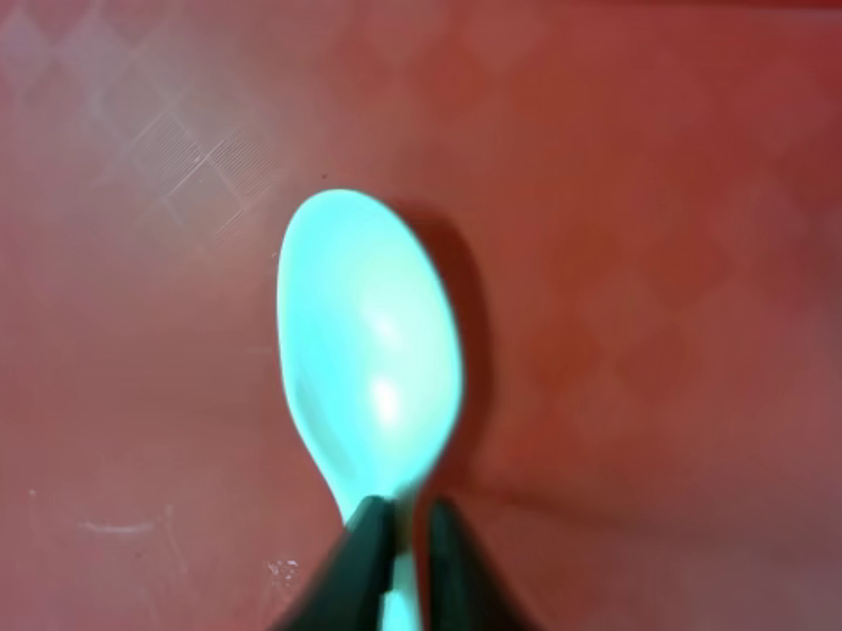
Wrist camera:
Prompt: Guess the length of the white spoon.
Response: 5.4 cm.

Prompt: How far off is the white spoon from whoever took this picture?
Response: 9.4 cm.

